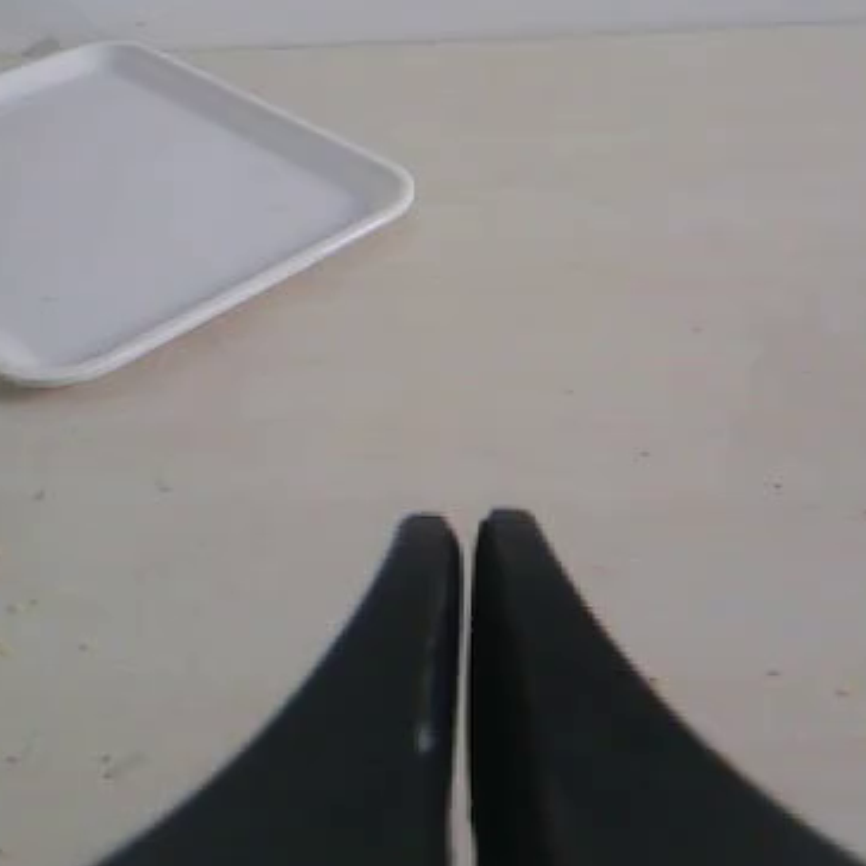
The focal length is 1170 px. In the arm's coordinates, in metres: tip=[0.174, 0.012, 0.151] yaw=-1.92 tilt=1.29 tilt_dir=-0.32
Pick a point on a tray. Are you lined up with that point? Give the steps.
Tray: at (98, 201)
Where the gripper would land if lowered straight down: below the image
Offset right in the image ≈ -0.178 m
Offset up in the image ≈ 0.372 m
Image right, in the arm's axes = (cos(yaw), sin(yaw)) = (cos(-1.92), sin(-1.92)) = (-0.342, -0.940)
Image up, in the arm's axes = (-sin(yaw), cos(yaw)) = (0.940, -0.342)
Move = offset right × image right + offset up × image up = -0.178 × (-0.342, -0.940) + 0.372 × (0.940, -0.342) = (0.411, 0.040) m
Goal = tip + move = (0.174, 0.012) + (0.411, 0.040) = (0.585, 0.052) m
Distance to move = √(0.411² + 0.040²) = 0.413 m
Lined up (within 0.02 m)? 0.413 ≥ 0.02, so no
